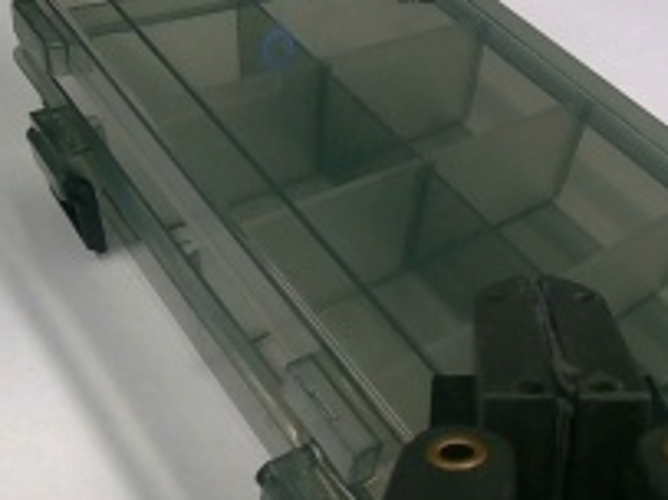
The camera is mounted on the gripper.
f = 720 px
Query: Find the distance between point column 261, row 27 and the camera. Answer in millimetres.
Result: Depth: 229 millimetres.
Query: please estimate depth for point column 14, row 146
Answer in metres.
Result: About 0.241 metres.
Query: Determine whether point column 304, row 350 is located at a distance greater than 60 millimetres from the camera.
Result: Yep
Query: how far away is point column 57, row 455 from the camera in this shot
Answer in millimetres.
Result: It's roughly 170 millimetres from the lens.
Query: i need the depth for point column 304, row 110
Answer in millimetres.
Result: The depth is 216 millimetres.
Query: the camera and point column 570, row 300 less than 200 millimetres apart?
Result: Yep
